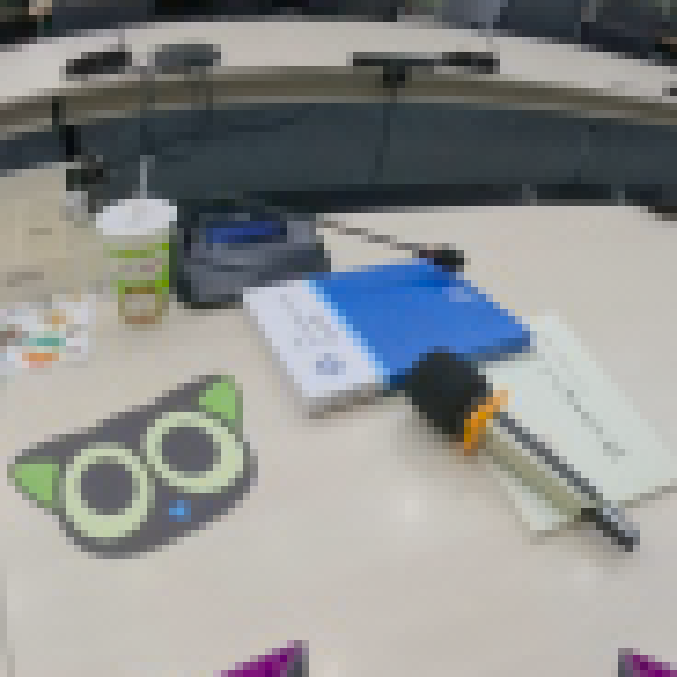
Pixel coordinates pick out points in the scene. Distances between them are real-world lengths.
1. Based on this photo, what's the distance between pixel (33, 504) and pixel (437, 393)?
Approximately 39.8 centimetres.
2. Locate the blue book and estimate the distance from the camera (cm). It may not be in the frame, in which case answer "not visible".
(386, 320), 74.4 centimetres
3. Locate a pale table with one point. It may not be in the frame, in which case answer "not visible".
(378, 629)
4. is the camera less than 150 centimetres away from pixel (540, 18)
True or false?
false
